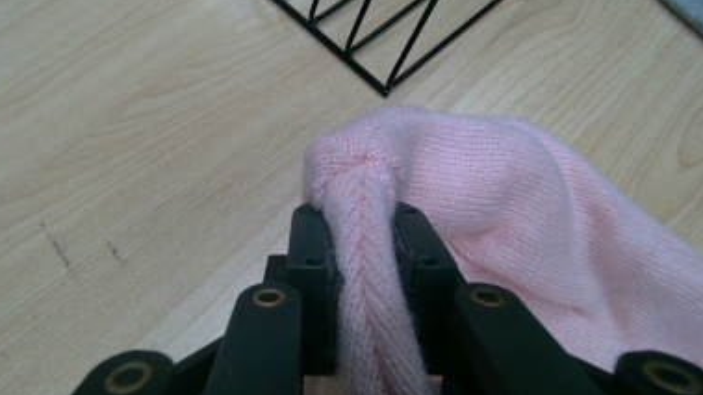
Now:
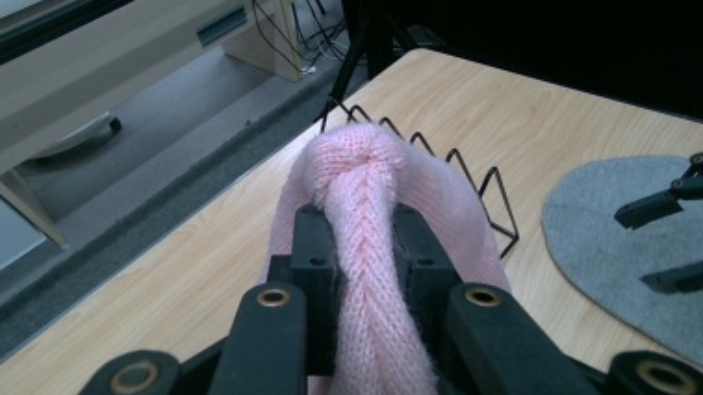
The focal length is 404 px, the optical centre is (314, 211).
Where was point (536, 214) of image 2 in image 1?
out of view
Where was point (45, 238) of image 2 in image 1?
out of view
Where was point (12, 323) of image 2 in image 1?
out of view
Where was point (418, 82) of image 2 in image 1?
out of view
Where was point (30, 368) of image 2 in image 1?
out of view
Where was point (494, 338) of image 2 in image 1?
on the gripper
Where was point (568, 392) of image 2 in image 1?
on the gripper
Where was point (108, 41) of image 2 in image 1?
out of view
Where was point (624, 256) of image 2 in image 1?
out of view
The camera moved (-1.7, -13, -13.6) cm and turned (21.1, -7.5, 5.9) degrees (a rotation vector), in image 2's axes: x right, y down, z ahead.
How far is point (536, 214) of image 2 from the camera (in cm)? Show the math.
Match in image 1: out of view, so can't triangulate
Depth: about 44.4 cm
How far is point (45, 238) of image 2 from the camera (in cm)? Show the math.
Match in image 1: out of view, so can't triangulate
Depth: about 132.0 cm
